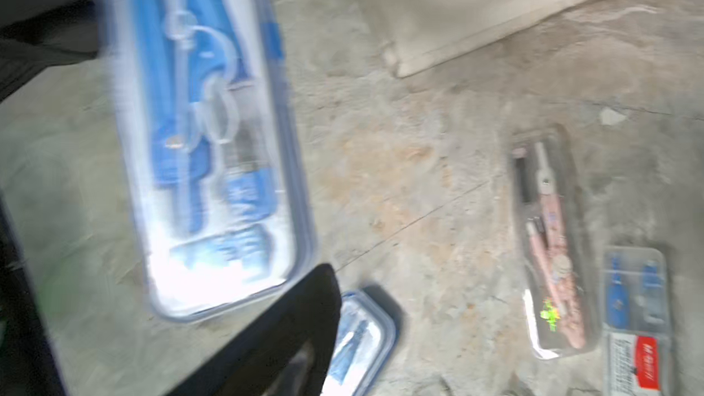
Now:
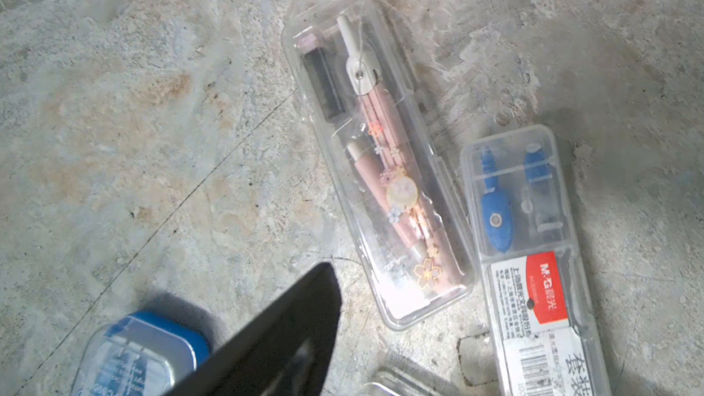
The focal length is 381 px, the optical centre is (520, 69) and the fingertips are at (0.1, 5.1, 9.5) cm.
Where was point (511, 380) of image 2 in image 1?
out of view
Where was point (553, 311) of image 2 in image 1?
[650, 381]
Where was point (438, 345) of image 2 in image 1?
[555, 388]
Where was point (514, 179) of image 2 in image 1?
[633, 279]
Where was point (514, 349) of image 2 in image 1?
out of view
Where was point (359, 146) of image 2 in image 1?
[536, 226]
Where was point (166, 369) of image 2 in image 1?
[377, 335]
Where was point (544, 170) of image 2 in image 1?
[655, 280]
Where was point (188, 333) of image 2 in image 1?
[388, 317]
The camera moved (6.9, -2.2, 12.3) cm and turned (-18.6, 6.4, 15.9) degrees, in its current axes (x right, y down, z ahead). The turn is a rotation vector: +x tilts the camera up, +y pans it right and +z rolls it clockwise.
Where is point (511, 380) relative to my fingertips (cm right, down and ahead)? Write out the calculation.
Match in image 1: out of view, so can't triangulate
Estimated depth ~ 15.2 cm
Right of the camera ~ -0.4 cm
Down from the camera ~ 11.6 cm
Offset = (right, down, depth) - fingertips = (-0.4, 11.6, 15.2) - (0.1, 5.1, 9.5) = (-0.5, 6.5, 5.7) cm
Is that point where the fingertips would close? no
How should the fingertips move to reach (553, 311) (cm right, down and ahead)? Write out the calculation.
Match in image 1: (650, 381)
Lens distortion: small
With the camera's turn undone = (650, 381) rotated by (18.6, -6.4, -15.9) degrees = (637, 177)
Disparity in y = 177 - 311 = -134 px
Pixels from centre = 177 - 69 = 108 px
Depth = (focal length * move down - pixels from centre * move ahead) / disparity = (381 * (-2.2) - 108 * 12.3) / (-134) = (-838.2 - 1328.4) / (-134) = -2166.6 / (-134) = 16.2 cm
Right of the camera ~ 1.4 cm
Down from the camera ~ 9.6 cm
Offset = (right, down, depth) - fingertips = (1.4, 9.6, 16.2) - (0.1, 5.1, 9.5) = (1.3, 4.5, 6.7) cm
Is that point where the fingertips would close? no
